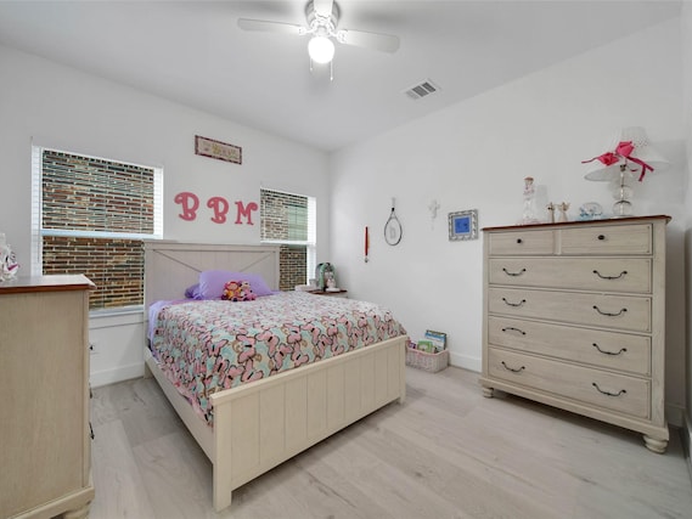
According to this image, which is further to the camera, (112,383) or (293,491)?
(112,383)

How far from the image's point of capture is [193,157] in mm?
3316

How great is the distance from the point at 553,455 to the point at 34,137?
171 inches

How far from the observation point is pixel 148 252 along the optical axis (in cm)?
293

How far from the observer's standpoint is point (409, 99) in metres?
3.11

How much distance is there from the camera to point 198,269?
325 centimetres

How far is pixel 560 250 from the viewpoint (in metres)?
2.09

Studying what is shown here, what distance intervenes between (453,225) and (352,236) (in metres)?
1.53

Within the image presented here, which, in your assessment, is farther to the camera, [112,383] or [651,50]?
[112,383]

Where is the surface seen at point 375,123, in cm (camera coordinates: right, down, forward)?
(36, -166, 367)

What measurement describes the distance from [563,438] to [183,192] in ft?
12.7

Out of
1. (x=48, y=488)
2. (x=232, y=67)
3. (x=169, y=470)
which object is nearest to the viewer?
(x=48, y=488)

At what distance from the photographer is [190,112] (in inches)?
129

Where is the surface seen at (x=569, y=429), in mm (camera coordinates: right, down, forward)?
(1493, 1134, 2000)

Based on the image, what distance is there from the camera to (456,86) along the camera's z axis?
290 centimetres

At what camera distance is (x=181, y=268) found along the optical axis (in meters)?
3.14

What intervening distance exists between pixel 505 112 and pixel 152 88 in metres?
3.40

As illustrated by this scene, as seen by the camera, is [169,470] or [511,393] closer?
[169,470]

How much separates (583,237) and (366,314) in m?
1.55

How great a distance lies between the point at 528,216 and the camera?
250 cm

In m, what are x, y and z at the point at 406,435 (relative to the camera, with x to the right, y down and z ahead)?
(0.40, 1.14, 1.95)

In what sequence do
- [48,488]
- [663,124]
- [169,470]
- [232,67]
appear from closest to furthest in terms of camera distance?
1. [48,488]
2. [169,470]
3. [663,124]
4. [232,67]

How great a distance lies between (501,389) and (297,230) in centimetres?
313
